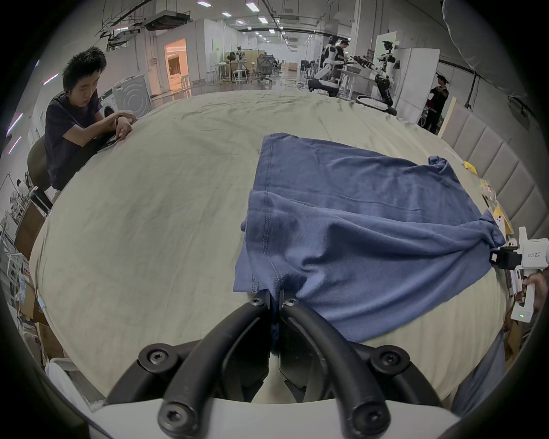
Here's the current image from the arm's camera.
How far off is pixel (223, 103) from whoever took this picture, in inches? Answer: 20.2
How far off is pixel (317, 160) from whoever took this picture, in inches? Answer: 10.2
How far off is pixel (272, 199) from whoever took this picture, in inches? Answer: 6.3
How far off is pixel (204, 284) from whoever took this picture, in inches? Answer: 5.4
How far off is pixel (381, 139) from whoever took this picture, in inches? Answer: 14.4
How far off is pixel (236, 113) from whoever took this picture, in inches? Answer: 16.1
